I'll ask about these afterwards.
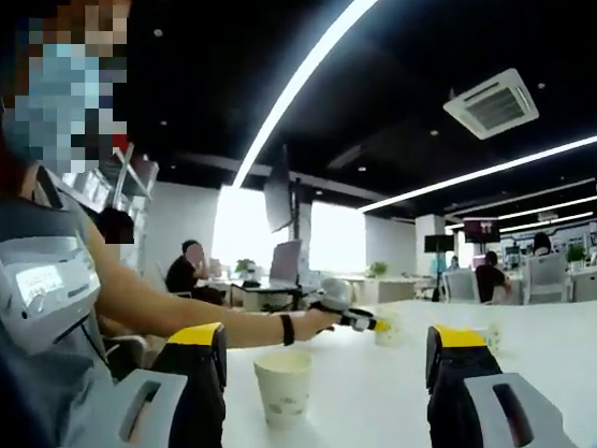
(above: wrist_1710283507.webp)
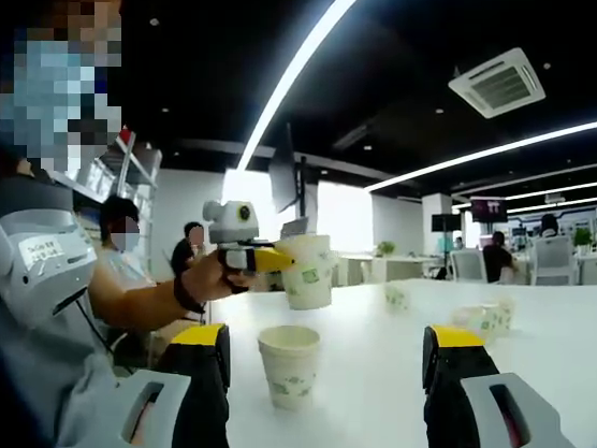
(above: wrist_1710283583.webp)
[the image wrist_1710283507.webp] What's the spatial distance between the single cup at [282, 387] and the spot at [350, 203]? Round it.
Taking depth into account, the single cup at [282, 387] and the spot at [350, 203] are 20 feet apart.
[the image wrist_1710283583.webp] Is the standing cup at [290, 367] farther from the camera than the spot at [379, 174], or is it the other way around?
Depth comparison of the standing cup at [290, 367] and the spot at [379, 174]: the farther is the spot at [379, 174].
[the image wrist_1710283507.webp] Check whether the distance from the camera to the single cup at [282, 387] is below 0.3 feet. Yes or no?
No
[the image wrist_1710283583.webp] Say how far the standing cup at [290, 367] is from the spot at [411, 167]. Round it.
The distance from the standing cup at [290, 367] to the spot at [411, 167] is 18 feet.
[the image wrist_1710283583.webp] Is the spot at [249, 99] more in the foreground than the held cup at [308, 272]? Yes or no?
No
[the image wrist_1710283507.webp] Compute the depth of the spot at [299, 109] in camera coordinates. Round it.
The distance from the camera to the spot at [299, 109] is 9 feet.
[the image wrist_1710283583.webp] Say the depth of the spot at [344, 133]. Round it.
Relative to the camera, the spot at [344, 133] sits at a depth of 12 feet.
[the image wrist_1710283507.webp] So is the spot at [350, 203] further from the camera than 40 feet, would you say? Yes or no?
No
